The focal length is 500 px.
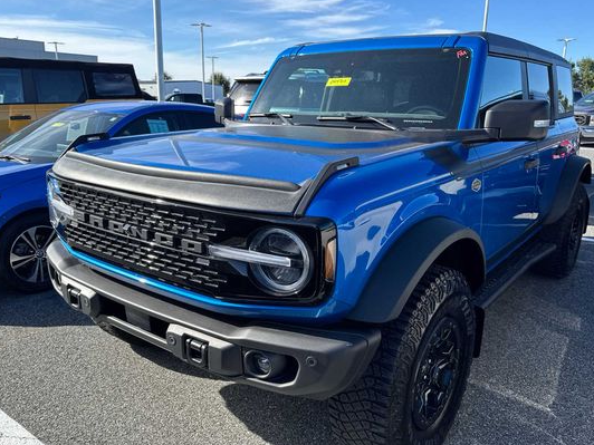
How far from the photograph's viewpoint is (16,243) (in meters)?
3.98

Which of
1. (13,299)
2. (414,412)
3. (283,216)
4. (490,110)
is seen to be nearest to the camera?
(283,216)

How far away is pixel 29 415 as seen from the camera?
256 centimetres

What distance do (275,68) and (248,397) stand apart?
2.35 m

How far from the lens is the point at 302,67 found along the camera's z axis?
354 centimetres

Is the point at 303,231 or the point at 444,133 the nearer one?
the point at 303,231

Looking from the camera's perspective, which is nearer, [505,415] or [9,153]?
[505,415]

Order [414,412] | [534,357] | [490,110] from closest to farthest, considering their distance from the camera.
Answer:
[414,412], [490,110], [534,357]

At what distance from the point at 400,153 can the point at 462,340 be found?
95 centimetres

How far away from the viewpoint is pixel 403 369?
1.94 meters

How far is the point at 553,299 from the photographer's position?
13.7 feet

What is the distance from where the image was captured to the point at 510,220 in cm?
326

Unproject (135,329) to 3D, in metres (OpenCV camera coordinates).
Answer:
(-0.70, 0.47, 2.16)

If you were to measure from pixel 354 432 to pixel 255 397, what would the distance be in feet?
2.96

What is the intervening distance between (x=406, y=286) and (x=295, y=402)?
47.0 inches

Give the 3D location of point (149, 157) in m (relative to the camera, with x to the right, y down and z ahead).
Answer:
(-0.69, -0.30, 2.31)

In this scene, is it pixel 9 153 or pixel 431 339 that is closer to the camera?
pixel 431 339

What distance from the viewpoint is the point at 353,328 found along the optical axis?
1.84 m

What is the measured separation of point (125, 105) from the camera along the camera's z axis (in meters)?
5.19

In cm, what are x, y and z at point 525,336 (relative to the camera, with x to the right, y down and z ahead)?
(160, 80, 350)

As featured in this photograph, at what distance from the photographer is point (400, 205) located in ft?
6.66

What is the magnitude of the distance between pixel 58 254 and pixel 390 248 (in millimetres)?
1776

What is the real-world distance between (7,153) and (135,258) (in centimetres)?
332
